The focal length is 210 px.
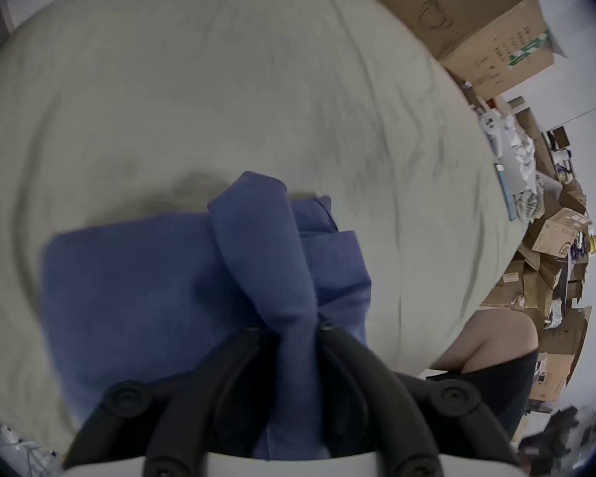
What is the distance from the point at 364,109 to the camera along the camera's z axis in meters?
0.210

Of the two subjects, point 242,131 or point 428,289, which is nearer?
point 242,131

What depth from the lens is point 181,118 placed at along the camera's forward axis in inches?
5.35

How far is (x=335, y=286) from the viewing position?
0.135 metres

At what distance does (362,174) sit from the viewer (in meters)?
0.190

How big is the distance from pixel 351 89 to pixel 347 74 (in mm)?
29

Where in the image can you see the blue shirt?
(148,287)

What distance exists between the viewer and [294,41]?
0.193 meters

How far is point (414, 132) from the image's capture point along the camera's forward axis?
0.241m

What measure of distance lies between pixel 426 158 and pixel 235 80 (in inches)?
9.86

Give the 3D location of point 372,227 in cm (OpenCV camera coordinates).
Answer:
(6.7, -0.9, 18.4)

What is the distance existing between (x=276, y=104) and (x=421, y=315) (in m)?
0.260

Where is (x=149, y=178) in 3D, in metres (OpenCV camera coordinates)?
(-0.106, -0.042, 0.123)

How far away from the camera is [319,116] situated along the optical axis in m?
0.183

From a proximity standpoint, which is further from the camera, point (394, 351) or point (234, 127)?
point (394, 351)

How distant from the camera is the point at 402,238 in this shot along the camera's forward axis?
198 millimetres

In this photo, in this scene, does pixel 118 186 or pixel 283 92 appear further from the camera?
pixel 283 92

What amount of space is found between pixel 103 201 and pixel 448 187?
1.280ft
